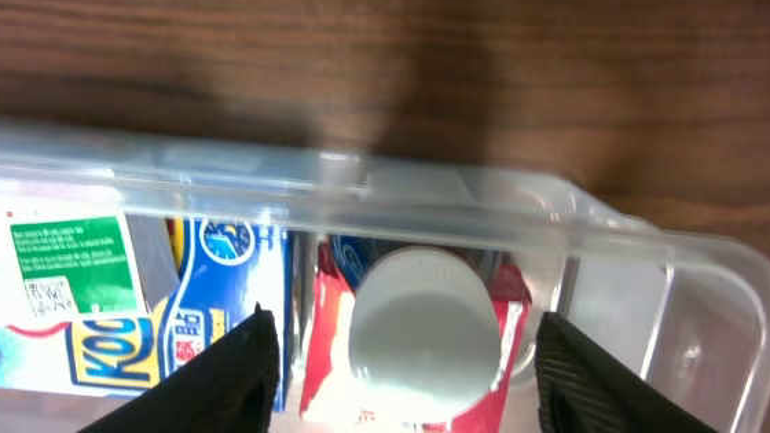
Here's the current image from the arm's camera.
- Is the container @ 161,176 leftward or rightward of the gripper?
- Left!
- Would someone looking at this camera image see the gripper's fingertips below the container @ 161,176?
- Yes
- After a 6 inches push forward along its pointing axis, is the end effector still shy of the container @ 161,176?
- No
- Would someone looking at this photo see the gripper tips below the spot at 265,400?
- No
